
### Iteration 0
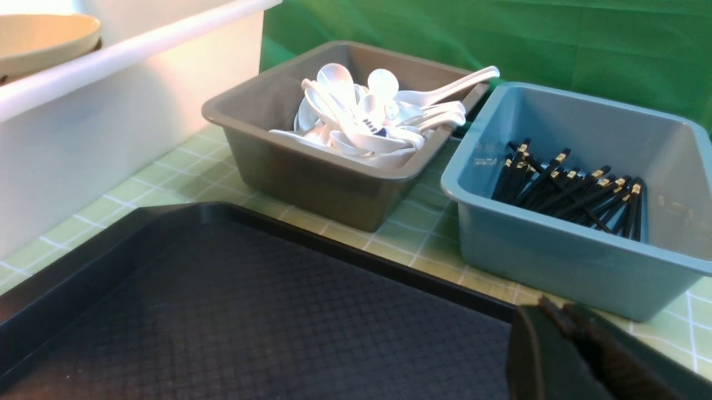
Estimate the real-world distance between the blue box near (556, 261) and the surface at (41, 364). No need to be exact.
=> 396 mm
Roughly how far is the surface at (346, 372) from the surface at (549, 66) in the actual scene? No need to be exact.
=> 460 mm
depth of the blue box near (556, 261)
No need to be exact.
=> 418 mm

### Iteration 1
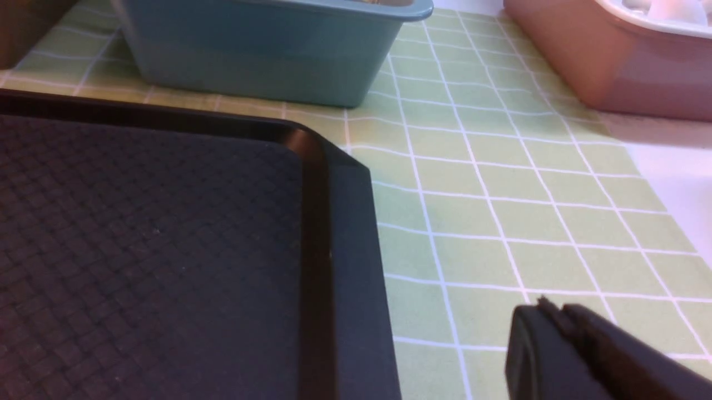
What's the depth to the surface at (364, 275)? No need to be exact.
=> 252 mm
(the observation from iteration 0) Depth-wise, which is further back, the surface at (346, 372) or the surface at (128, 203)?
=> The surface at (128, 203)
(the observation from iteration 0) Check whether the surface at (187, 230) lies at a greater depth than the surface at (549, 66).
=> No
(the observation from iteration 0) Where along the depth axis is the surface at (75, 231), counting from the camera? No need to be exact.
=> 478 mm
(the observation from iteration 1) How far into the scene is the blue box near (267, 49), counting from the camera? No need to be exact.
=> 347 mm
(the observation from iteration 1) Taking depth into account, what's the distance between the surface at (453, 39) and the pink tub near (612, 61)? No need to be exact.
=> 163 mm
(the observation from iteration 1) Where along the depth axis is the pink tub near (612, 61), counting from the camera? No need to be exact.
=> 422 mm
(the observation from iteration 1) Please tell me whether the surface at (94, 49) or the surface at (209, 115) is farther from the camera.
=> The surface at (94, 49)
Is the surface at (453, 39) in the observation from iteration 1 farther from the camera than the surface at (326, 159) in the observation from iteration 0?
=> Yes
